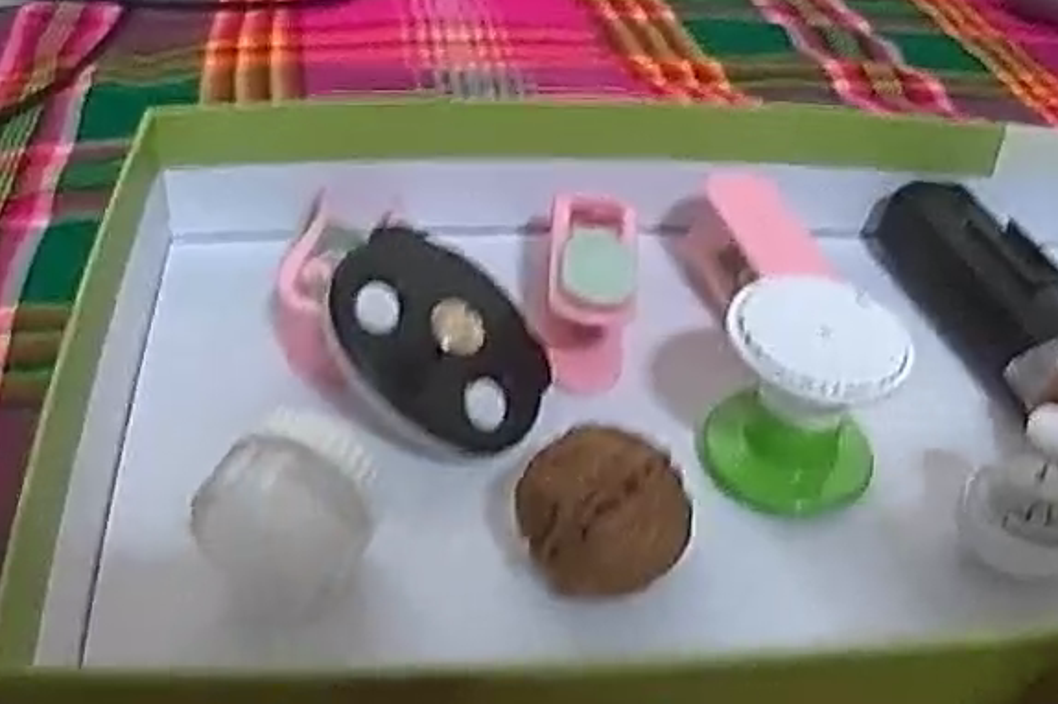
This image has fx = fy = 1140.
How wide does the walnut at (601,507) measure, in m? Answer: 0.029 m.
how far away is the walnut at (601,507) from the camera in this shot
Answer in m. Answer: 0.174 m.
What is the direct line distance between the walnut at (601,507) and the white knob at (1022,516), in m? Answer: 0.078 m.
